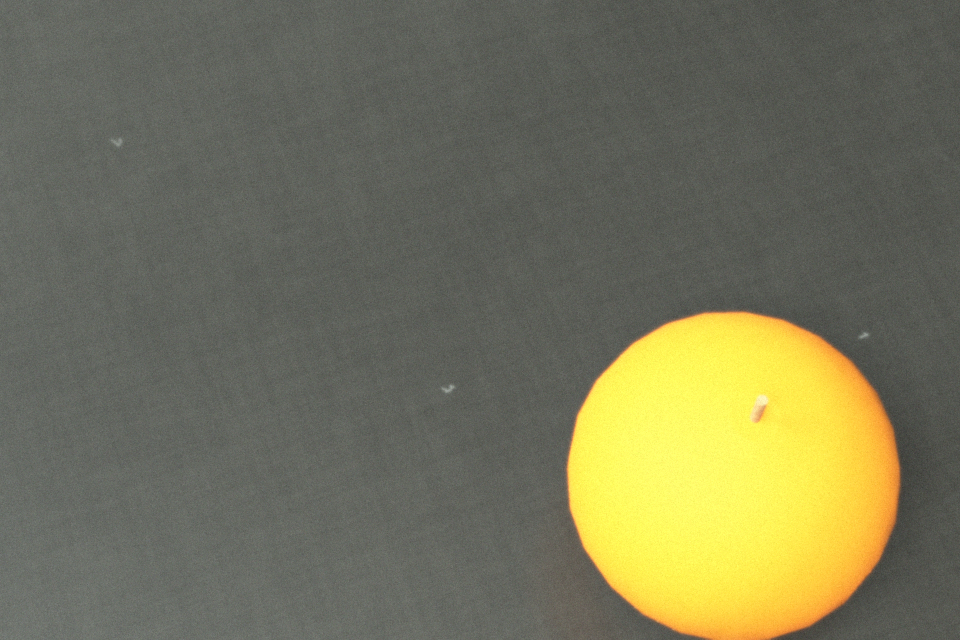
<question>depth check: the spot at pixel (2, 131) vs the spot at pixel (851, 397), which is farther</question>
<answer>The spot at pixel (2, 131)</answer>
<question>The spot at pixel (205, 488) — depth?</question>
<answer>About 0.460 metres</answer>
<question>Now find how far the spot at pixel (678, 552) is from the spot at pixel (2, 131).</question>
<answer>About 0.242 metres</answer>
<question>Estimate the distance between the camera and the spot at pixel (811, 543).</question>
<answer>About 0.390 metres</answer>
